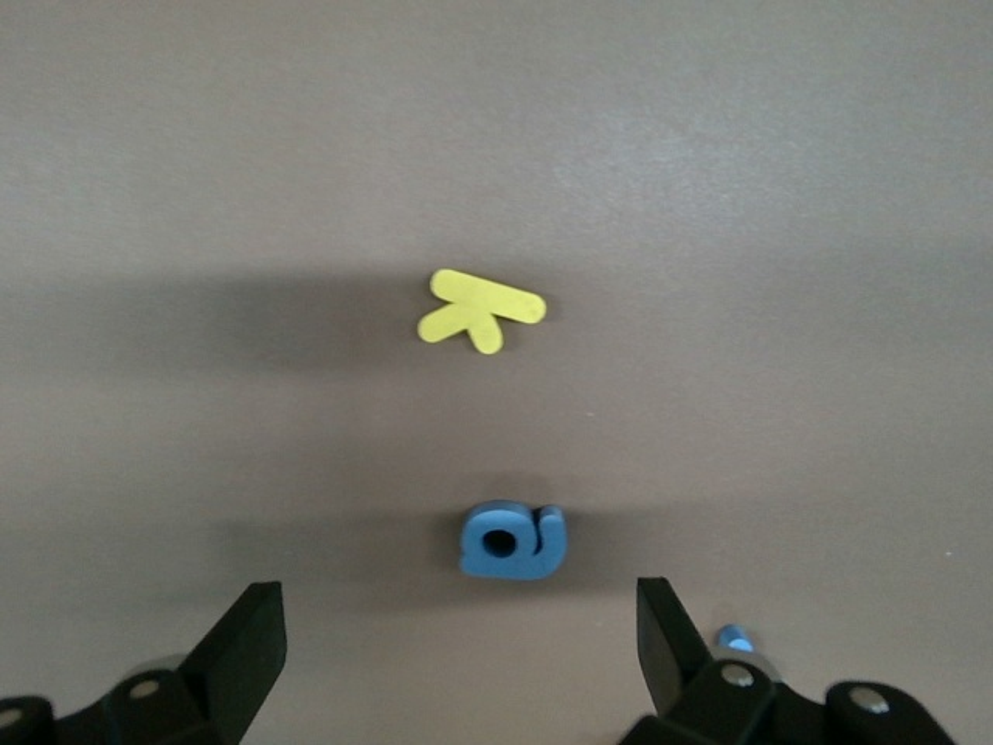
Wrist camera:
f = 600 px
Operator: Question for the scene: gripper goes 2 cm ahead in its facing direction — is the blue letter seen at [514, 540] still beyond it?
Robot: Yep
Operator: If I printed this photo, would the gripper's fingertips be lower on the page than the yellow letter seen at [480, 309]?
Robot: Yep.
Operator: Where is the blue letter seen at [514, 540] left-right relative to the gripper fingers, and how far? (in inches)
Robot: Probably 0.6 in to the right.
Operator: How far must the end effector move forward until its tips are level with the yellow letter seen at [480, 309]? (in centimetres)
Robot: About 2.0 cm, forward only.
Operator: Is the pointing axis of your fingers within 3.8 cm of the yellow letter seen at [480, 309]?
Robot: Nope
